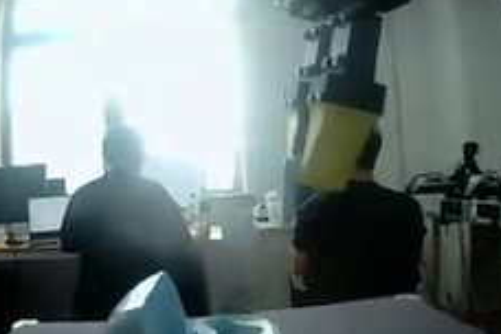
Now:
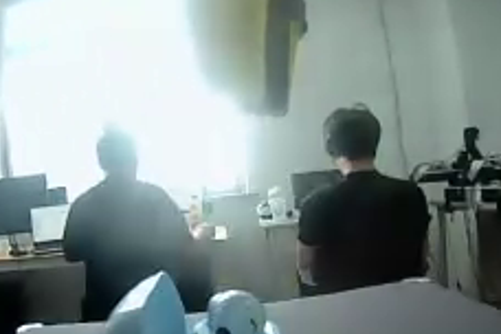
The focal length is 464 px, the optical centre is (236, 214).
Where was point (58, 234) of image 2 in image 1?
[55, 225]
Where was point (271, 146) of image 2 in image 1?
[269, 148]
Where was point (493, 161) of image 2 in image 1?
[490, 177]
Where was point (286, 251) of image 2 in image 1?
[280, 255]
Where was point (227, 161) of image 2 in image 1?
[225, 160]
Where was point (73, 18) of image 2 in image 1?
[81, 11]
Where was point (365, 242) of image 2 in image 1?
[360, 252]
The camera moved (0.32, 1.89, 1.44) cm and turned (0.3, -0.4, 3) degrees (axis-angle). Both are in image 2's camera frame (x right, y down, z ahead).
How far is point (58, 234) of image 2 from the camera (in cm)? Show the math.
Same point in image 1: (55, 225)
Lens distortion: too large to triangulate
Estimated depth ≈ 218.3 cm
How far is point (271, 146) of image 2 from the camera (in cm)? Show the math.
Same point in image 1: (269, 148)
Lens distortion: small
Without the rotation = (269, 148) rotated by (-0.3, 0.4, -3) degrees = (269, 149)
Parallax in y = 149 - 146 = 3 px, too small to triangulate
Estimated depth ≈ 282.3 cm
